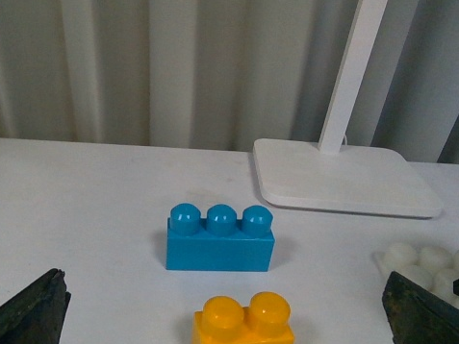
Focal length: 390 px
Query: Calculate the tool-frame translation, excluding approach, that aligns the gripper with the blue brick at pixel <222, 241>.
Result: Move the gripper 2.3 cm to the right and 12.4 cm down.
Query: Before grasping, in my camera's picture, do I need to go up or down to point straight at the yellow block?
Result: Down, toward the yellow block.
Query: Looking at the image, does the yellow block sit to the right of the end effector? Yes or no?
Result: yes
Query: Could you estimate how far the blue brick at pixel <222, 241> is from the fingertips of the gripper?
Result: Looks like 23.7 cm.
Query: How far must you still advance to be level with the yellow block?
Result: The yellow block: 9.3 cm.
